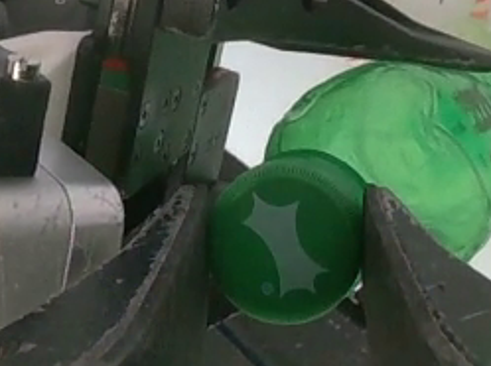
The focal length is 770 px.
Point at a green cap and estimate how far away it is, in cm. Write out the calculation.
Position in the image: (286, 223)
Opposite edges: (286, 154), (286, 323)
Apparent size = 323 - 154 = 169 px
Actual size ≈ 3.1 cm
Distance = focal length × actual size / apparent size = 770 × 3.1 / 169 = 14.1 cm
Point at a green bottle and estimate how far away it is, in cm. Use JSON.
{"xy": [448, 138], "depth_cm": 20.1}
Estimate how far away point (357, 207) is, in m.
0.144
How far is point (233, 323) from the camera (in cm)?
47.6
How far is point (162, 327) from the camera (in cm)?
9.5
